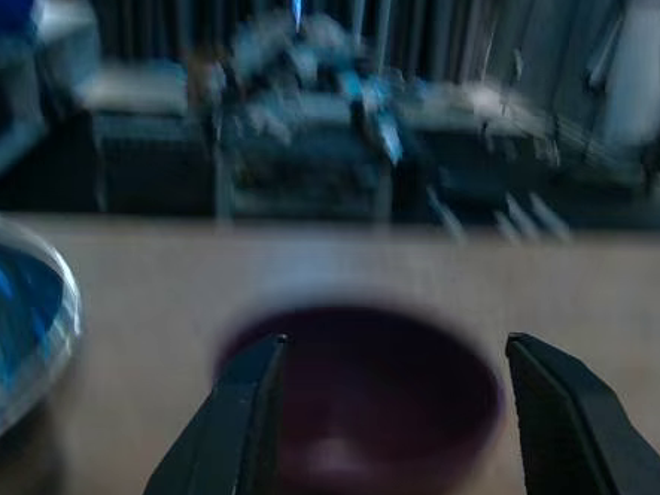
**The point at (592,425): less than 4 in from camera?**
Yes

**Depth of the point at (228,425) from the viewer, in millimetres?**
75 mm from the camera.

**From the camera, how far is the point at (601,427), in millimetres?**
About 71 mm from the camera.

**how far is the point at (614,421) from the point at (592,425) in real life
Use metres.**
About 0.004 m.

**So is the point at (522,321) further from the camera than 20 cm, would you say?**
Yes

